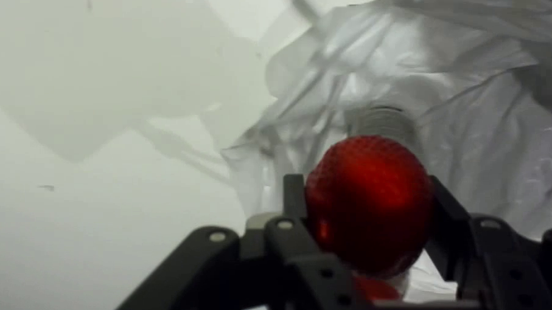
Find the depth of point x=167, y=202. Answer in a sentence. Its depth is about 38.2 centimetres.
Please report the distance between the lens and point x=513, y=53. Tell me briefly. Roughly 22.8 centimetres.
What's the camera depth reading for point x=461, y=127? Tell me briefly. Somewhere near 28.0 centimetres.
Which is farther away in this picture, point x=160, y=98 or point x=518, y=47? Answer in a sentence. That would be point x=160, y=98.
